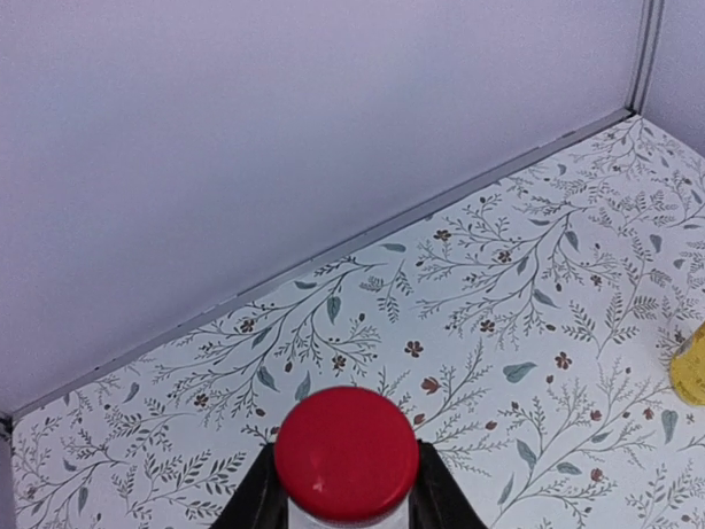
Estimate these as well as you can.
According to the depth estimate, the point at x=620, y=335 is 32 cm from the camera.
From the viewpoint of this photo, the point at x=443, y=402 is 32 cm away.
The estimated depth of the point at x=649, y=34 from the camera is 47 cm.
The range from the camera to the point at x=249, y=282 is 44 cm.
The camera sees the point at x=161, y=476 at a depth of 30 cm.
